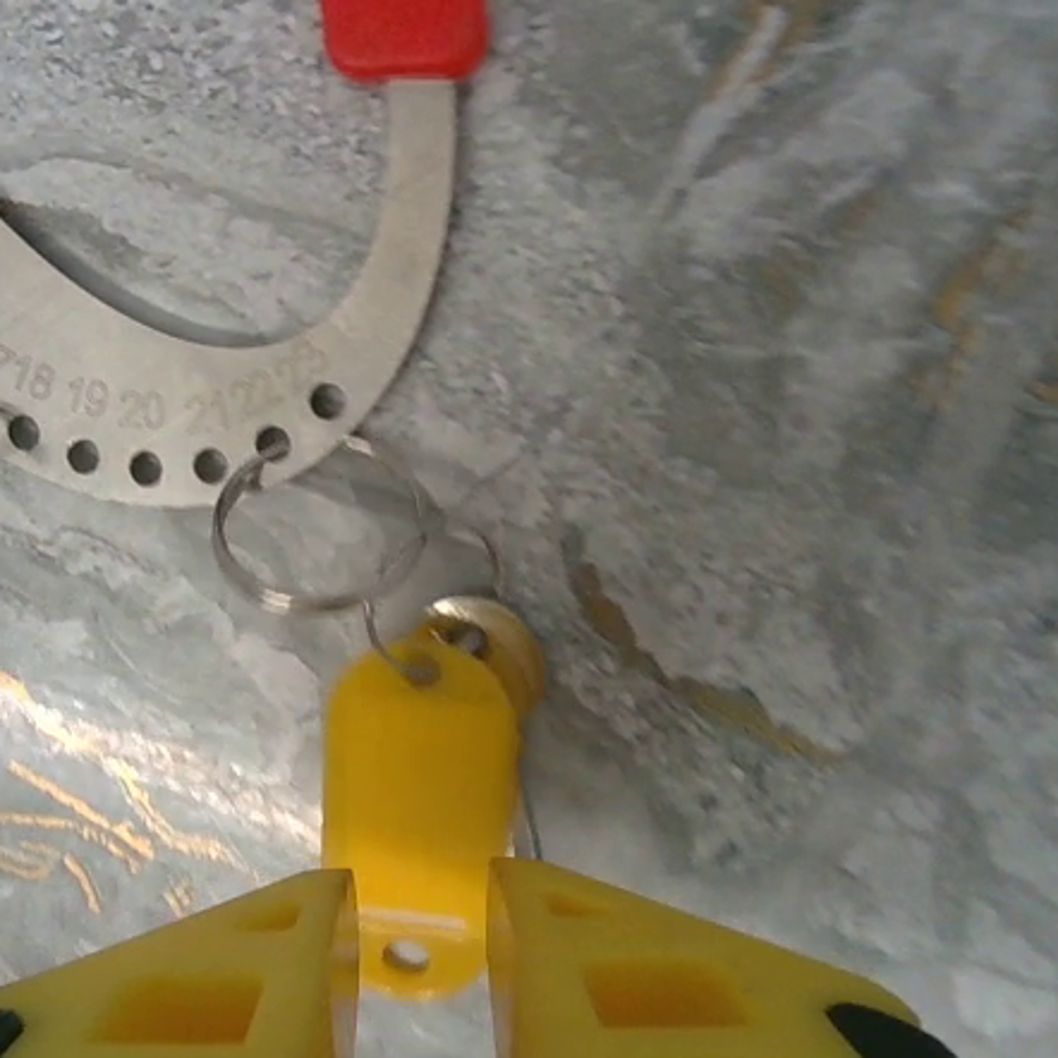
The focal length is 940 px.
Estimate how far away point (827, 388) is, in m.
0.10
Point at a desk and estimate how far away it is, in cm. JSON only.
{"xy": [841, 460], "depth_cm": 10.0}
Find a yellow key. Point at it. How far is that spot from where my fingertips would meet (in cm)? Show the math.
Where the fingertips would meet: at (423, 910), depth ≈ 9.3 cm
Yellow key: at (412, 783), depth ≈ 10.6 cm
Forward = object depth − fingertip depth = 10.6 − 9.3 = 1.3 cm
Right of the fingertips ≈ -0.1 cm
Down from the fingertips ≈ -1.0 cm
Distance = √(forward² + right² + down²) = √(1.3² + (-0.1)² + (-1.0)²) = 1.6 cm
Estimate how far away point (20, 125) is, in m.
0.11
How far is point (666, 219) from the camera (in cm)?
9.9
